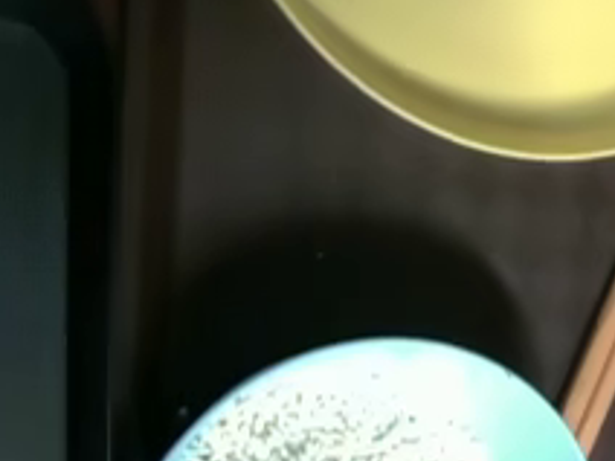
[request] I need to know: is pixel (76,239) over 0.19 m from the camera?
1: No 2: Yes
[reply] 2
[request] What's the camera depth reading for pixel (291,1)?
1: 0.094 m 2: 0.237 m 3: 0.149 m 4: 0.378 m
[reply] 2
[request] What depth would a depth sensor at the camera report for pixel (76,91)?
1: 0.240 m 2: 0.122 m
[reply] 1
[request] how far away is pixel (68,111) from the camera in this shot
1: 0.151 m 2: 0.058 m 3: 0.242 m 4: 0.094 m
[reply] 3
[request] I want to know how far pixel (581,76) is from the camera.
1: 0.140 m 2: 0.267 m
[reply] 2
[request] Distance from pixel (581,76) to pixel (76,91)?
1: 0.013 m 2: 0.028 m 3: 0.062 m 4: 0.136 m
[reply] 4
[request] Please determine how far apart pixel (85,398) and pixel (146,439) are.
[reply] 0.019 m
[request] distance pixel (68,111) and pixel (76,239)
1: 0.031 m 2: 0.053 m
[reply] 1
